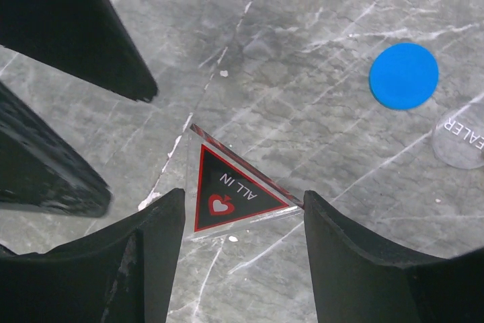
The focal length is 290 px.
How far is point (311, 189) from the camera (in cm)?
24.4
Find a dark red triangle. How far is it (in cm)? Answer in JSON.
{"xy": [232, 198], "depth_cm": 25.2}
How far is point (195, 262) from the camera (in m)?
0.265
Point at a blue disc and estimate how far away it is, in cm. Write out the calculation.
Pixel: (403, 74)
Endpoints: (369, 76), (438, 76)
Size in pixels = 438 − 369 = 69 px
True size ≈ 5.1 cm
Depth = focal length × true size / size in pixels = 290 × 5.1 / 69 = 21.4 cm
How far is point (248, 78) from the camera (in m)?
0.243
